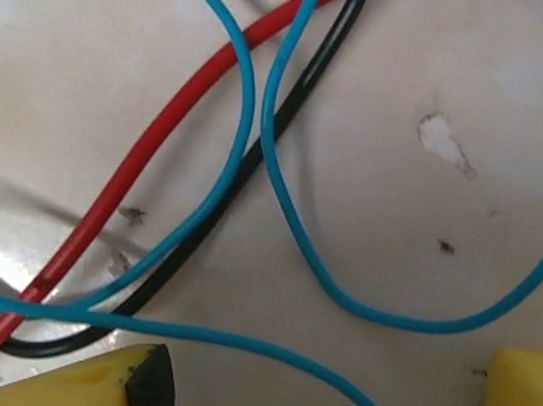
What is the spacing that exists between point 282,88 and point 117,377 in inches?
1.88

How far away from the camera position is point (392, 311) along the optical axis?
0.311 feet

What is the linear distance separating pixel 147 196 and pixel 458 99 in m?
0.052

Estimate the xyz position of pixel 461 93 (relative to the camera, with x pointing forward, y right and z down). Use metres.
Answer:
(0.089, 0.029, -0.017)

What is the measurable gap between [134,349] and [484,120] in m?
0.063

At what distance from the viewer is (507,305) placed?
92mm

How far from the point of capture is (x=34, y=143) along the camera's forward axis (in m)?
0.102

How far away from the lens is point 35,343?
10.5 centimetres

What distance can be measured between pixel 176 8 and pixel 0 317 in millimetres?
58

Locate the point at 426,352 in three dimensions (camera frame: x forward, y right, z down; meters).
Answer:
(0.095, 0.025, 0.024)

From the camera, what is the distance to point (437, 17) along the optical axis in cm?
8.8

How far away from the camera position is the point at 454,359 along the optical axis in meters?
0.094

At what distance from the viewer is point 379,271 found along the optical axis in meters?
0.094

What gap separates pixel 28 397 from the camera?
0.258ft
